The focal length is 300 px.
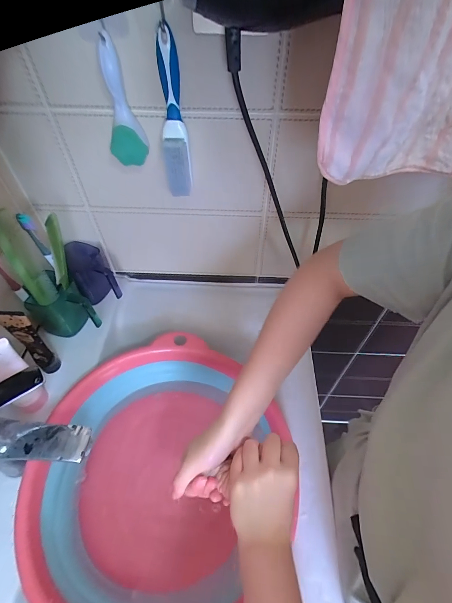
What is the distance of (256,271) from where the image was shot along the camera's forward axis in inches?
24.52

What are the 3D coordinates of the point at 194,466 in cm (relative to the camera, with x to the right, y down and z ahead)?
(-3.6, 18.5, 33.9)

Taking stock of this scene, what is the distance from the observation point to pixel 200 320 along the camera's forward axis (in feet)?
2.017

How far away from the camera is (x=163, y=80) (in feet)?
1.199

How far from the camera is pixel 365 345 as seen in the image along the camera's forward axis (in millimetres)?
836

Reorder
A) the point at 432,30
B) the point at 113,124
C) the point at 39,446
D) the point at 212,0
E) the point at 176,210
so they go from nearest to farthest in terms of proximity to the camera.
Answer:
the point at 432,30 → the point at 212,0 → the point at 39,446 → the point at 113,124 → the point at 176,210

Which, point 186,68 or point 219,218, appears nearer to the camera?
point 186,68

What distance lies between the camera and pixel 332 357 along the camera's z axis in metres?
0.881

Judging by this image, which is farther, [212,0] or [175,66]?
[175,66]

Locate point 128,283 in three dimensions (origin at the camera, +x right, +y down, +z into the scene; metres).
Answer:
(-0.210, -0.039, 0.652)

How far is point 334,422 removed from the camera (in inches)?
51.91

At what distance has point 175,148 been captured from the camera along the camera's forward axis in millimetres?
393

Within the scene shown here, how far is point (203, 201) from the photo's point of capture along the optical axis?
491 millimetres

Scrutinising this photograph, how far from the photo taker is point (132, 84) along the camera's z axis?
1.236 ft

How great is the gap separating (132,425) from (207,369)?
0.550 feet

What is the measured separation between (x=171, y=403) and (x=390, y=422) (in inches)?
15.44

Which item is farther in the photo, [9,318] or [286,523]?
[9,318]

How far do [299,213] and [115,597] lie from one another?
1.922ft

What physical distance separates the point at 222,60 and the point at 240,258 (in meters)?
0.312

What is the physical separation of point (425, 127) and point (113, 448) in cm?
59.5

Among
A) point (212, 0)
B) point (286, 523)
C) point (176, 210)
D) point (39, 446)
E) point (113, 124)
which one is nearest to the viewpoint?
point (212, 0)

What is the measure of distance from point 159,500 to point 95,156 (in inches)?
21.68

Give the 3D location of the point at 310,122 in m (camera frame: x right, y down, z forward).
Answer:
(0.112, -0.238, 0.402)
